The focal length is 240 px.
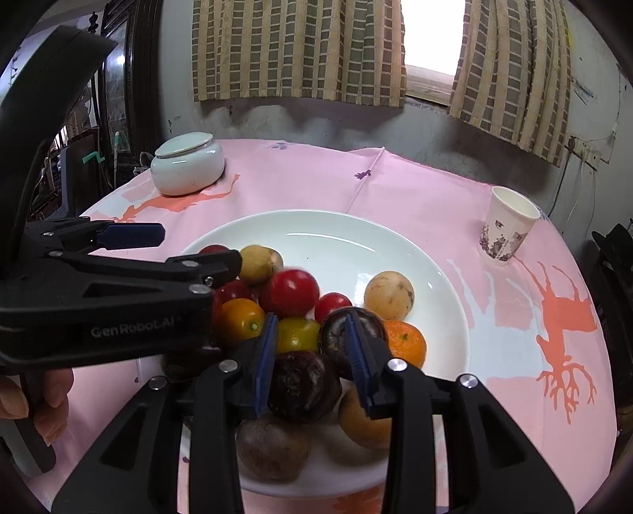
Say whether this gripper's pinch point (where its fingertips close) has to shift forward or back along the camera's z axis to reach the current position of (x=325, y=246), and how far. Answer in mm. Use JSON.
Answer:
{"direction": "forward", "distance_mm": 116}

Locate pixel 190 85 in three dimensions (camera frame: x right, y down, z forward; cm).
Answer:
(-62.0, -87.6, 88.8)

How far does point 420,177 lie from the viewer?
15.24 inches

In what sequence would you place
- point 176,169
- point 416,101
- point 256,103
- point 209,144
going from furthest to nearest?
1. point 256,103
2. point 416,101
3. point 209,144
4. point 176,169

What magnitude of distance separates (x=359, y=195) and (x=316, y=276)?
0.527 feet

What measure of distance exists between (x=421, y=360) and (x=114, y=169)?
5.599 ft

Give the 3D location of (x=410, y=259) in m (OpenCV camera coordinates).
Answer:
(0.090, 0.001, 0.214)

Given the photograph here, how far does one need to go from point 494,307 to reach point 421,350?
129mm

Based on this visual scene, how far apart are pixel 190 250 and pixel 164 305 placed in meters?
0.16

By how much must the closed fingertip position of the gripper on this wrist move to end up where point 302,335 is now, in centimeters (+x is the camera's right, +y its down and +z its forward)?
(-0.8, 0.9, 1.0)

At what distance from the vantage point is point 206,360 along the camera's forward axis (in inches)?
4.77

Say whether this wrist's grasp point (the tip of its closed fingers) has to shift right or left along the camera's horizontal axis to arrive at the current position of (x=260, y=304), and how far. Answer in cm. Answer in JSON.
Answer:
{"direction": "left", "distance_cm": 3.9}

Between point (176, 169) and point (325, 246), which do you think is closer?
point (325, 246)

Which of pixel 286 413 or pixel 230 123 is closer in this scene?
pixel 286 413

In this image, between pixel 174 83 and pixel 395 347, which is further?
pixel 174 83

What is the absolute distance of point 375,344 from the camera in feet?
0.29

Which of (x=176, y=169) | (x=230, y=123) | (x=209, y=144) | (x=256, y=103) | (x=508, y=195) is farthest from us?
(x=230, y=123)

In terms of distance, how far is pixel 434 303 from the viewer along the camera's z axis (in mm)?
184

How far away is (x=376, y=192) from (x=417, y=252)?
0.15 metres

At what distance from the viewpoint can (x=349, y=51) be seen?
22.32 inches

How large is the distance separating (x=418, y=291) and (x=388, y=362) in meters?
0.14

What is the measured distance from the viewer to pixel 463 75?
0.46 m

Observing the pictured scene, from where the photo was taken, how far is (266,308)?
166 millimetres

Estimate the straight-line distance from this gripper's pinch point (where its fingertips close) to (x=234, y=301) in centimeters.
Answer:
5.4

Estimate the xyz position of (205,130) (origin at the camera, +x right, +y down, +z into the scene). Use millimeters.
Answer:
(-550, -654, 1033)

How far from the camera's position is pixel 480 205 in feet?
1.08

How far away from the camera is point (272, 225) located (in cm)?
25.0
